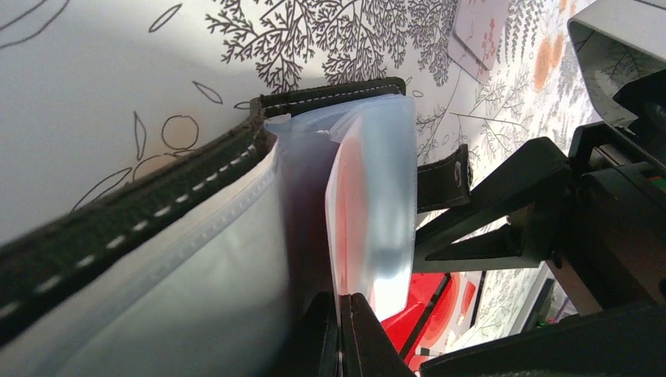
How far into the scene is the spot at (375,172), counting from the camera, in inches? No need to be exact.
approx. 5 inches
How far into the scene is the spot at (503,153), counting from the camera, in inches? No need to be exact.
approx. 10 inches
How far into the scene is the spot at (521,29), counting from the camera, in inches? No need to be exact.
approx. 9 inches
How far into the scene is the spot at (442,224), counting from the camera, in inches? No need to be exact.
approx. 6 inches
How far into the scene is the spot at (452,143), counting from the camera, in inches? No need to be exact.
approx. 7 inches
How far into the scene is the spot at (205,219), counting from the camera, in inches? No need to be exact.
approx. 3 inches
